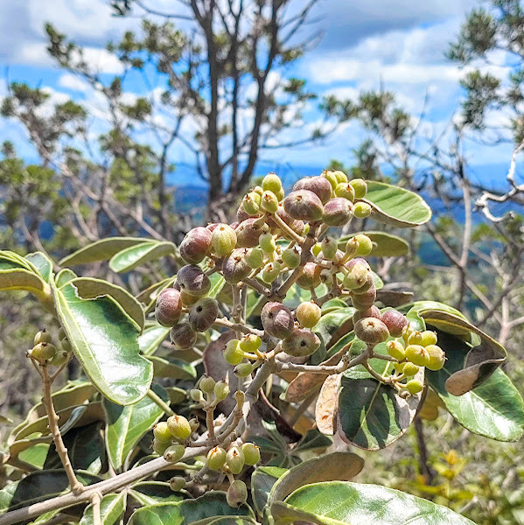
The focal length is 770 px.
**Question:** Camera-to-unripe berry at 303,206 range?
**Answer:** 239mm

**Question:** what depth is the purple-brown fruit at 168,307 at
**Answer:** 252mm

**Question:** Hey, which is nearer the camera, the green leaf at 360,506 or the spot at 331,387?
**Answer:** The green leaf at 360,506

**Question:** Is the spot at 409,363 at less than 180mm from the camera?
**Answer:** No

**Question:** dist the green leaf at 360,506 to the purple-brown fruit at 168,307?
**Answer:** 86mm

